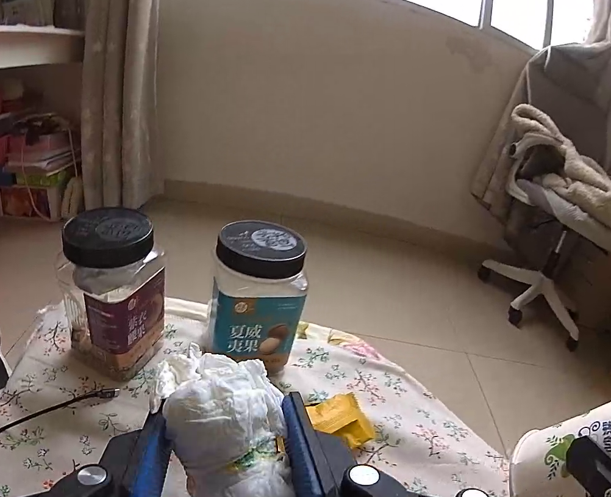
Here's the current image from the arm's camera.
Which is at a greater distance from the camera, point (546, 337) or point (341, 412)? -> Point (546, 337) lies farther out.
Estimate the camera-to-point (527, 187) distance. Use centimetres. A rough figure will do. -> Somewhere near 131 centimetres.
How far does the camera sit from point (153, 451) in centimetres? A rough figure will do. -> 8 centimetres or so.
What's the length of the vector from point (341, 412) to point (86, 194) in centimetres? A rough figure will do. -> Looks like 127 centimetres.
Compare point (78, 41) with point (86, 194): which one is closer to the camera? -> Point (78, 41), by the look of it.
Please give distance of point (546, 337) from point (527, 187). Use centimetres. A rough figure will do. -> I get 58 centimetres.
